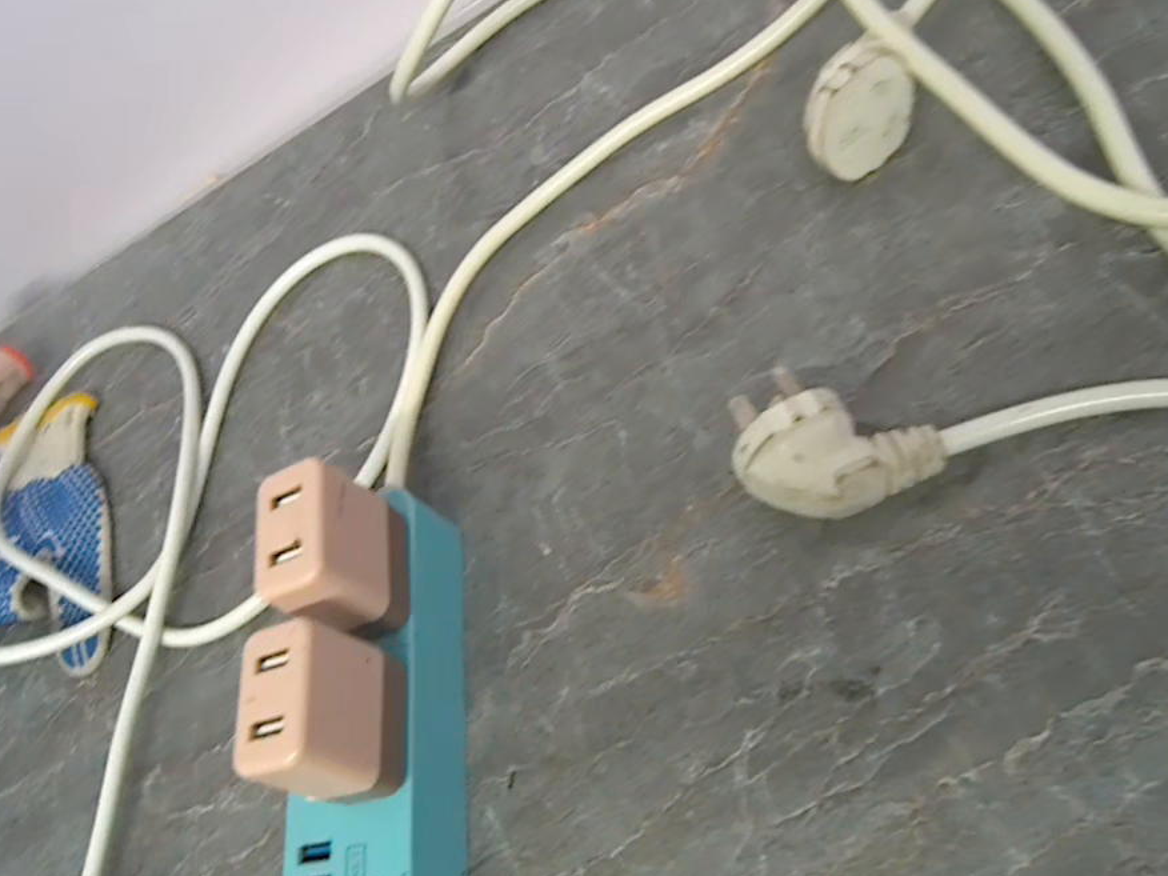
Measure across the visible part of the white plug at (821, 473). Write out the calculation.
Physical span ≈ 3.0 cm
Edges: (805, 515), (846, 411)
Span in pixels = √((846 - 805)² + (515 - 411)²) = 112 px
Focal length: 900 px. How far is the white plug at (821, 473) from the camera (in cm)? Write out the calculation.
Depth = focal length × physical span / span in pixels = 900 × 3.0 / 112 = 24.1 cm
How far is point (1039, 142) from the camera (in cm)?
27.7
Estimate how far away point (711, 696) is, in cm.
26.7
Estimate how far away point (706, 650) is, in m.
0.273
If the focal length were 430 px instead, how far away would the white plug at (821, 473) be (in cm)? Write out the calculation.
Depth = focal length × physical span / span in pixels = 430 × 3.0 / 112 = 11.5 cm
